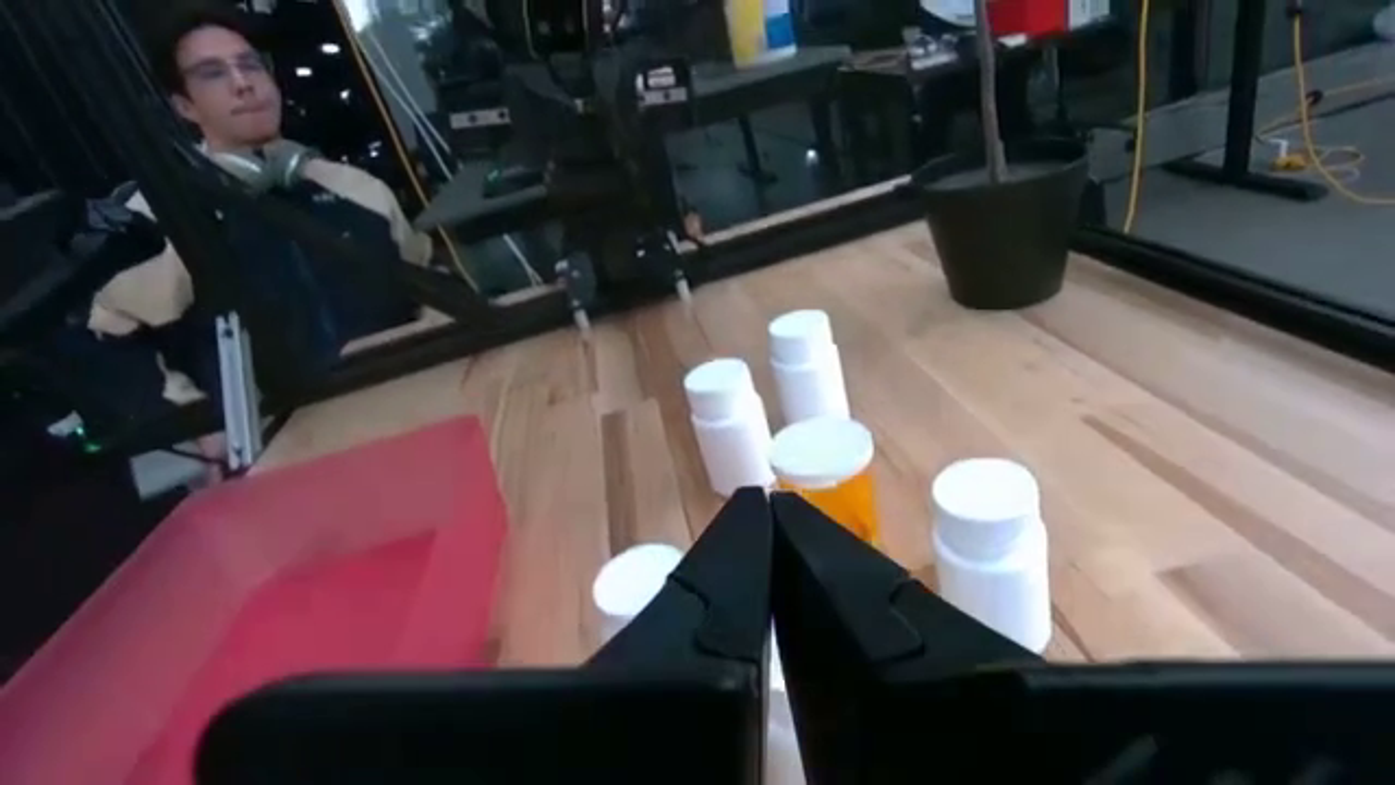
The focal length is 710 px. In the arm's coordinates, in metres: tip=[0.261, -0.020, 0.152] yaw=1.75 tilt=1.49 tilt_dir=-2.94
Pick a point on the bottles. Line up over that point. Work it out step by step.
Bottles: at (825, 472)
Spot straight below the gripper: below the picture
Gap right in the picture ≈ 0.011 m
Gap up in the picture ≈ 0.160 m
Picture right, in the arm's axes = (cos(yaw), sin(yaw)) = (cos(1.75), sin(1.75)) = (-0.178, 0.984)
Picture up, in the arm's axes = (-sin(yaw), cos(yaw)) = (-0.984, -0.178)
Move = gap right × picture right + gap up × picture up = 0.011 × (-0.178, 0.984) + 0.160 × (-0.984, -0.178) = (-0.159, -0.018) m
Goal = tip + move = (0.261, -0.020) + (-0.159, -0.018) = (0.102, -0.038) m
Length of the move = √((-0.159)² + (-0.018)²) = 0.160 m
Lined up before the move (within 0.02 m)? 0.160 ≥ 0.02, so no
